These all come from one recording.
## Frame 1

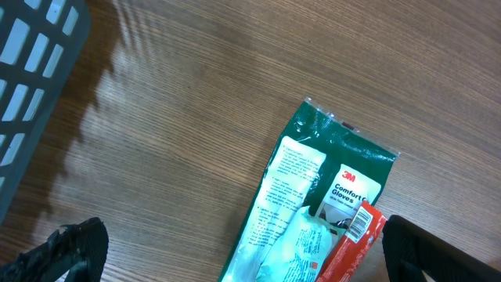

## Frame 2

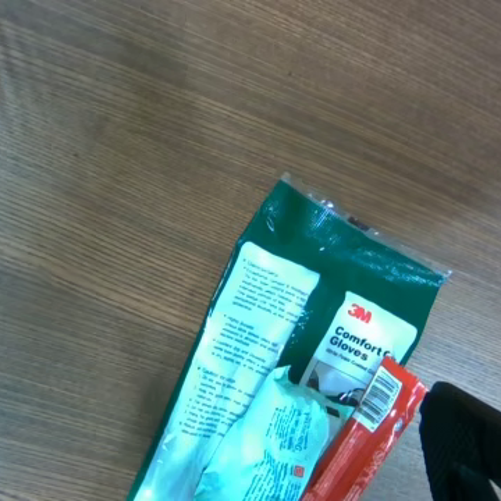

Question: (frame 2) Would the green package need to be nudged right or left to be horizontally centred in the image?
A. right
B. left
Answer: B

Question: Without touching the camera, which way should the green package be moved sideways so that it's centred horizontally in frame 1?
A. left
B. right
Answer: A

